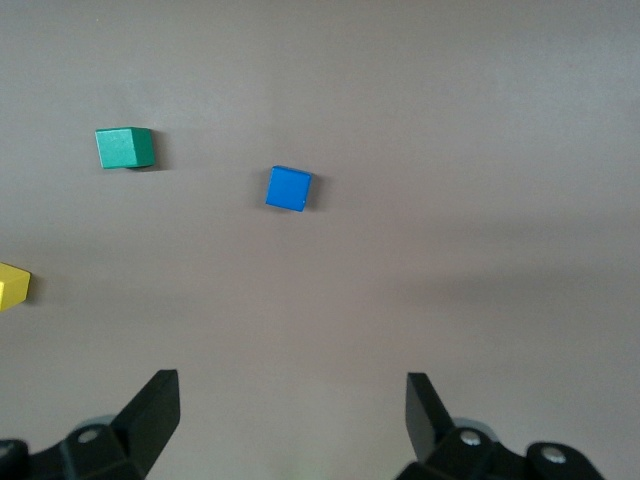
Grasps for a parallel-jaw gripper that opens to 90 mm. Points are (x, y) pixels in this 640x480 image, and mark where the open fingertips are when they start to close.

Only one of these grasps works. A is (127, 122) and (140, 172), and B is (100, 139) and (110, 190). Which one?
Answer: A

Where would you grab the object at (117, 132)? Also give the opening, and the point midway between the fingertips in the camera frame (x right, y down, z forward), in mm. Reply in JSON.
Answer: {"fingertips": [[125, 121], [132, 174]], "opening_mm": 70, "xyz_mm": [-264, -127, 524]}

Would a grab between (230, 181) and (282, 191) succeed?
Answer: No

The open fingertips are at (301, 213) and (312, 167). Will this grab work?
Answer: Yes

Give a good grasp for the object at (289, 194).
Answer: [[264, 181], [317, 193]]

